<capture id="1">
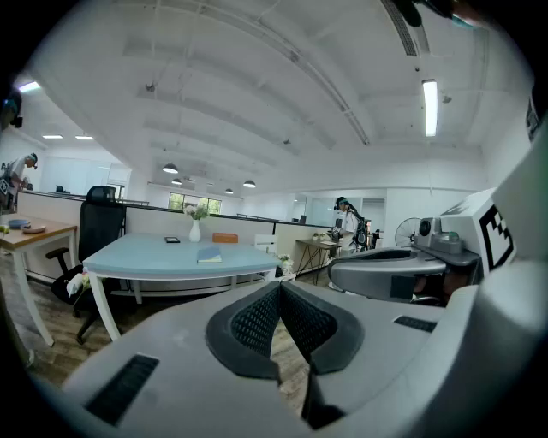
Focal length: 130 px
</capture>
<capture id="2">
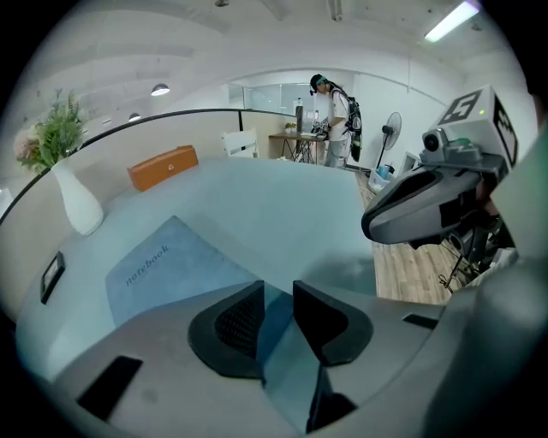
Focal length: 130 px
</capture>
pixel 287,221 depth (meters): 0.19
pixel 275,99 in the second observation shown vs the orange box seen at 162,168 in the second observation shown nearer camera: orange box seen at 162,168 in the second observation shown
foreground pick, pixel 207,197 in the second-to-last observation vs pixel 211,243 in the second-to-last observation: pixel 211,243 in the second-to-last observation
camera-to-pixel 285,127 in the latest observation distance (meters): 1.64
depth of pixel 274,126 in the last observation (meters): 1.38
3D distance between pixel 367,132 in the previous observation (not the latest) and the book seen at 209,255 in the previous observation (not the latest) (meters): 3.83
